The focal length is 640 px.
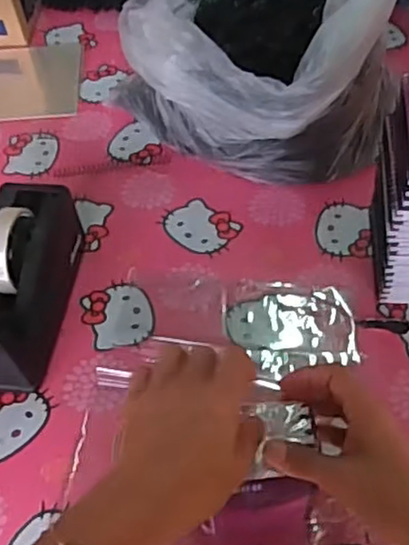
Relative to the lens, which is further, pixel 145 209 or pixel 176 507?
pixel 145 209

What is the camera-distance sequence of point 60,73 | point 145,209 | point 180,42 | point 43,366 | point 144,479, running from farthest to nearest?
point 60,73, point 145,209, point 180,42, point 43,366, point 144,479

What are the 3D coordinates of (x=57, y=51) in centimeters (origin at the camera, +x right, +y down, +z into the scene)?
(-24.1, -36.3, 104.4)

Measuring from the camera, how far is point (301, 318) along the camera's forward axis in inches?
26.21

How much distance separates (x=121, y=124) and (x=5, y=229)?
31.9 cm

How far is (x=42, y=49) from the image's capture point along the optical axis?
1.036m

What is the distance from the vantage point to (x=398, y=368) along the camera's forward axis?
63.2cm

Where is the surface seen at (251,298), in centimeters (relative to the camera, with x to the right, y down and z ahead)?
(5.1, 2.8, 69.6)

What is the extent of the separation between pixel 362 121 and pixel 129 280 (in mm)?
348

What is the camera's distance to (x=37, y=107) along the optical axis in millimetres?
1083

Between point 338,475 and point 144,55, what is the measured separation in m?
0.521

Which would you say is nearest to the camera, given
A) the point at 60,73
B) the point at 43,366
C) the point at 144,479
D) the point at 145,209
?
the point at 144,479

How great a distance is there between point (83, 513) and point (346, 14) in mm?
559

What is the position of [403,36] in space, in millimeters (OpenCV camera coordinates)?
(307, -365, 964)

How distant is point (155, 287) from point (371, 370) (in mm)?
248

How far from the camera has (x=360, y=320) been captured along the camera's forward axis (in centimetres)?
66.3

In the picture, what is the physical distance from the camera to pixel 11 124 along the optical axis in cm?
89.1

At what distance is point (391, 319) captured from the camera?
668 millimetres

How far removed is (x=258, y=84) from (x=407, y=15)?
46.3 centimetres

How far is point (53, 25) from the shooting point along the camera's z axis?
1044mm

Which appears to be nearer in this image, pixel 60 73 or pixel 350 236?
pixel 350 236

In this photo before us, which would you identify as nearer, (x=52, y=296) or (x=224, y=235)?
(x=52, y=296)

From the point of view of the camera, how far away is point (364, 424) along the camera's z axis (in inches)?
17.16
